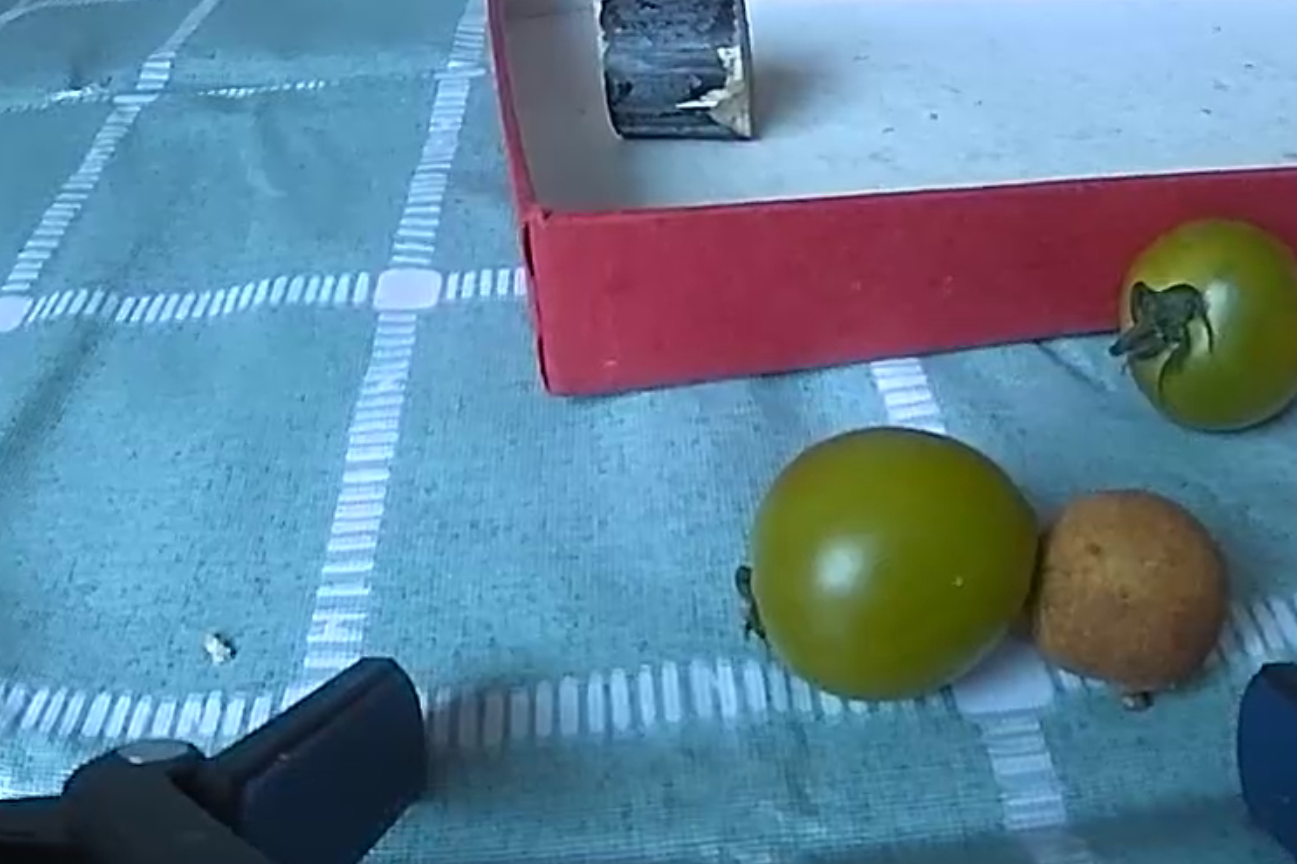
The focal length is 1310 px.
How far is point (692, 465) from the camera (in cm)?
20.3
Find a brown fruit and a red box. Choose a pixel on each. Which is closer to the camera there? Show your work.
Brown fruit: pixel (1128, 608), depth ~ 15.7 cm
Red box: pixel (1002, 72), depth ~ 32.8 cm
Comparison: 15.7 < 32.8
Closer to the camera: brown fruit
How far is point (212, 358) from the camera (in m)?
0.223
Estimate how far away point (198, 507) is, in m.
0.189
